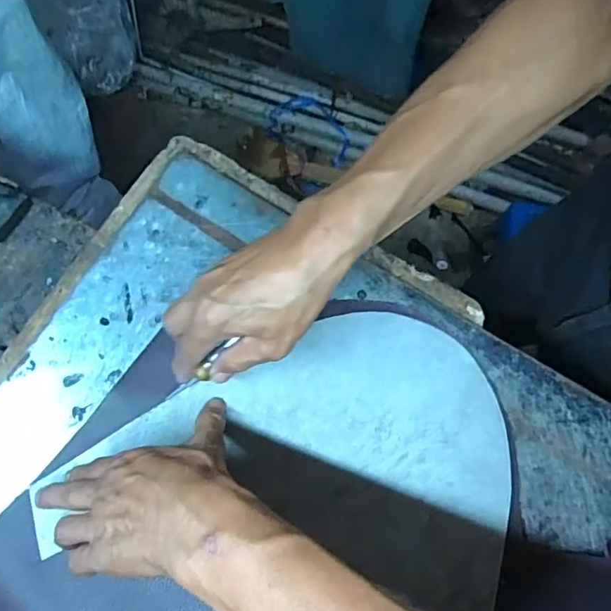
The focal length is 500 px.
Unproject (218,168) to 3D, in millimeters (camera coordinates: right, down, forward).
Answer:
(-78, -122, 455)

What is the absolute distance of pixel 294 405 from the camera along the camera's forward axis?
0.391 metres

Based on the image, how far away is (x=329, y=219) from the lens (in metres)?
0.304

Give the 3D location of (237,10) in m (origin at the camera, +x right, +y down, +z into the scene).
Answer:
(-0.206, -0.871, 1.551)

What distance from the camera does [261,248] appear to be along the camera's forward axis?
0.321 metres

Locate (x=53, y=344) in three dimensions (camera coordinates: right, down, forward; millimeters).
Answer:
(-205, 32, 394)

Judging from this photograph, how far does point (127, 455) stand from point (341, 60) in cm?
147.7

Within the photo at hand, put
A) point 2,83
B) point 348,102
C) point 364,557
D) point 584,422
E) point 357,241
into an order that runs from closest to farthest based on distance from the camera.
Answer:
point 357,241, point 364,557, point 584,422, point 2,83, point 348,102

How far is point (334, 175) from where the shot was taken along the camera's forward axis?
155.9 centimetres

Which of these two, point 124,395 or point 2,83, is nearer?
point 124,395

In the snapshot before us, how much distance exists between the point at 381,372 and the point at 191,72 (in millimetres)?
1463

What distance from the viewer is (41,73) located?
37.76 inches

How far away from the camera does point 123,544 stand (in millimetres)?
269

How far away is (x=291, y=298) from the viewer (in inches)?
11.97

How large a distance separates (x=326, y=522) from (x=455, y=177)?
0.251 meters

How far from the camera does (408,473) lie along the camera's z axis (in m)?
0.377

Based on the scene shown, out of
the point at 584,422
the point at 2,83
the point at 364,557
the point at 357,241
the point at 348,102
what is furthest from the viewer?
the point at 348,102

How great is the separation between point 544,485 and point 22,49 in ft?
3.451

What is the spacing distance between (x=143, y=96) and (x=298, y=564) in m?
1.670

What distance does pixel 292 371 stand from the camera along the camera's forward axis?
1.310ft

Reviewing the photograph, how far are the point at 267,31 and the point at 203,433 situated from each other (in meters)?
1.533

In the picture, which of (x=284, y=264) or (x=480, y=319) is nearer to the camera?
(x=284, y=264)

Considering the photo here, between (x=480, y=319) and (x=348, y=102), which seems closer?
(x=480, y=319)
